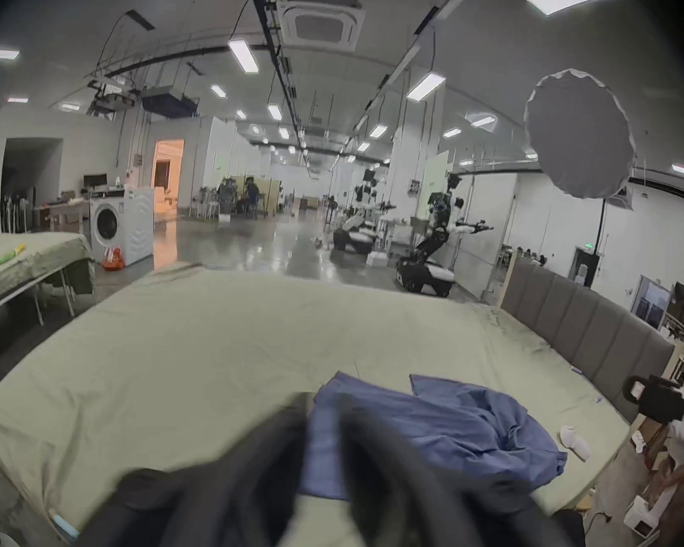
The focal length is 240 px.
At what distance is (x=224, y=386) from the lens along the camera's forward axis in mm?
406

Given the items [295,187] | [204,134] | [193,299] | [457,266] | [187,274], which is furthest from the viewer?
[295,187]

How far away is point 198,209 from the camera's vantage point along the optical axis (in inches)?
220.29

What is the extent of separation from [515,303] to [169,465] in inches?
65.53

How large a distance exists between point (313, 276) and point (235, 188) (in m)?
4.914

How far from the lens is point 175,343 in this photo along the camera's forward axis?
1.589 feet

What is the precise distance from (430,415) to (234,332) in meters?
0.534

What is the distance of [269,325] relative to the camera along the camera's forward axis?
2.221 ft

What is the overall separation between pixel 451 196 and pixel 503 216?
79.9 cm

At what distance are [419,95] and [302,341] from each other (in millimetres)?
5285

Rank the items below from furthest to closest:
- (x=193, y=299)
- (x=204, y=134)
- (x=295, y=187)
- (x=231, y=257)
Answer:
(x=295, y=187)
(x=204, y=134)
(x=231, y=257)
(x=193, y=299)

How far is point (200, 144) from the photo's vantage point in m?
5.588

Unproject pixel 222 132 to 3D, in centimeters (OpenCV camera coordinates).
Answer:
(-362.2, -450.1, 608.0)

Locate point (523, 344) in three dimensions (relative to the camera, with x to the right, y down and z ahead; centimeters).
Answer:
(83.8, 30.4, 86.6)

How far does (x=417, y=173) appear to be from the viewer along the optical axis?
19.567 ft

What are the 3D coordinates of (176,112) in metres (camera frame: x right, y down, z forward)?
(-4.587, -4.776, 4.787)

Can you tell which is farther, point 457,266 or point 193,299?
point 457,266

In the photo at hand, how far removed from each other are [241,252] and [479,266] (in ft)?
10.875

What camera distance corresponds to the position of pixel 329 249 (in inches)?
166.00

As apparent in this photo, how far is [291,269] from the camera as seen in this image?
2810 millimetres

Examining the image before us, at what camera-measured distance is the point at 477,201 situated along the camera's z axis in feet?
10.420

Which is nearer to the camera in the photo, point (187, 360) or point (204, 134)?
point (187, 360)

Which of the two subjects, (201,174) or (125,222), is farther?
(201,174)
